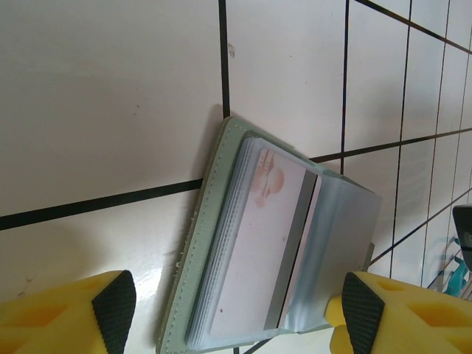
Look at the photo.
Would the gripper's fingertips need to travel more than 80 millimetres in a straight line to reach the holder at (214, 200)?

No

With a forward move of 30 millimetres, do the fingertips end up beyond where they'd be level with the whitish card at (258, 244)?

No

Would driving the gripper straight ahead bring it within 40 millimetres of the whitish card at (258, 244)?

Yes

